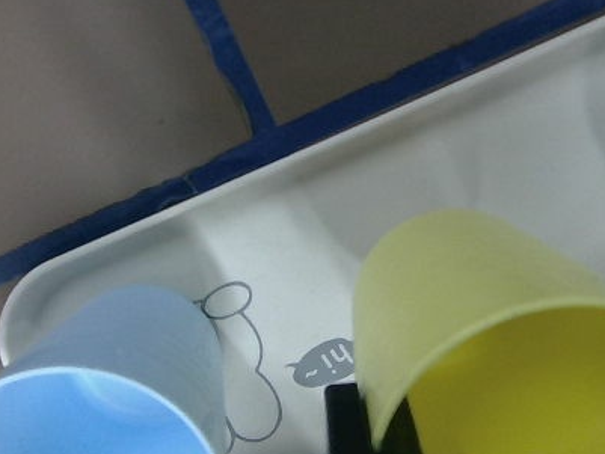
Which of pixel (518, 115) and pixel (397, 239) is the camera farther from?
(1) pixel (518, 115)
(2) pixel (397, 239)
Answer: (1) pixel (518, 115)
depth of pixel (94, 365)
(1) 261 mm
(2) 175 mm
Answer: (2) 175 mm
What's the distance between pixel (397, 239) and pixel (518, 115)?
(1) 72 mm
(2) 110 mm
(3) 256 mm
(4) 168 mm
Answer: (1) 72 mm
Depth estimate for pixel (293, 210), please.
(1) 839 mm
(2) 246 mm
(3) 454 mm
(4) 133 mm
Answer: (2) 246 mm
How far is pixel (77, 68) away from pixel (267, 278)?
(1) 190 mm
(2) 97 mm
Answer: (2) 97 mm
